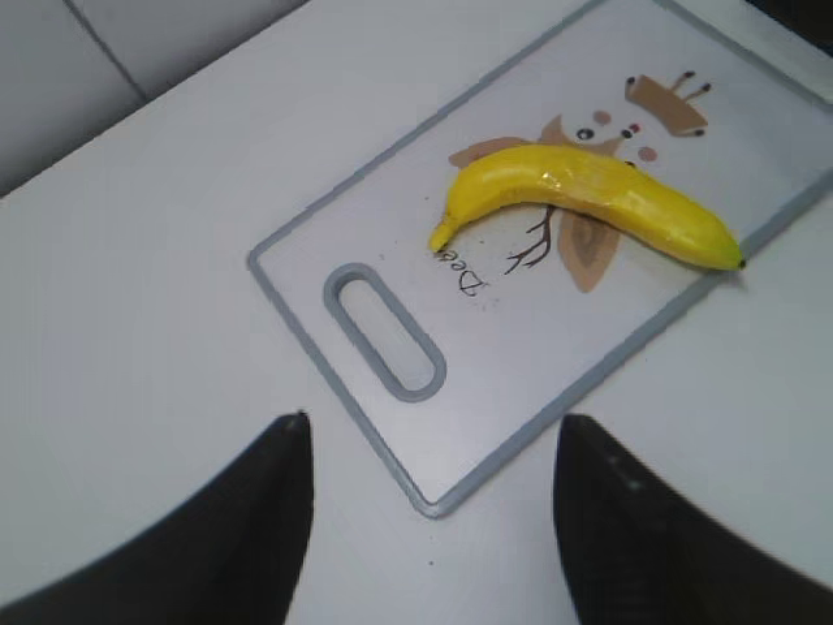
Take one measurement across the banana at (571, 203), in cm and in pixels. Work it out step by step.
Physical size ≈ 15.6 cm
Edge pixels: (448, 195), (709, 212)
Apparent size = √((709 − 448)² + (212 − 195)²) = 262 px
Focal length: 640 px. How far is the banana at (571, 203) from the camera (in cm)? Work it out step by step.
Depth = focal length × physical size ÷ apparent size = 640 × 15.6 ÷ 262 = 38.1 cm
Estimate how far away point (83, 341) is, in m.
0.46
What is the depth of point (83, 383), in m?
0.45
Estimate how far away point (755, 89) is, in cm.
43.5
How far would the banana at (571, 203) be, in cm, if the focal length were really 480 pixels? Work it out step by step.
Depth = focal length × physical size ÷ apparent size = 480 × 15.6 ÷ 262 = 28.6 cm
